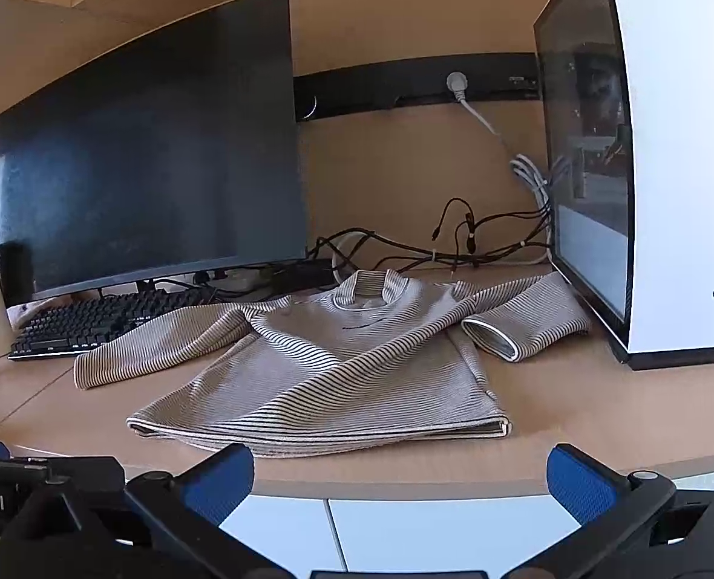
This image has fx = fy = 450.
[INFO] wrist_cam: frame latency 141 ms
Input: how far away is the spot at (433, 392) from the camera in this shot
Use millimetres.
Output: It's about 379 millimetres away.
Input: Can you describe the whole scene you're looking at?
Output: A striped long-sleeved top is spread out on a light wood-coloured desk, with a large dark monitor and a black keyboard to the left. A white computer case with a dark see-through side stands on the right, and loose cables run along the back. Parts of a gripper with blue pads show at the bottom of the view.
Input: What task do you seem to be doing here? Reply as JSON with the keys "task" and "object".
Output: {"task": "probably folding or handling clothing", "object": "striped long-sleeved top"}
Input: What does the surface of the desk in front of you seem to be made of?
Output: It seems to be made of wood or a wood-look laminate.
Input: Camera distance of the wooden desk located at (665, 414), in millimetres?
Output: The depth is 288 millimetres.
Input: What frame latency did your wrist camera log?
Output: 141 ms
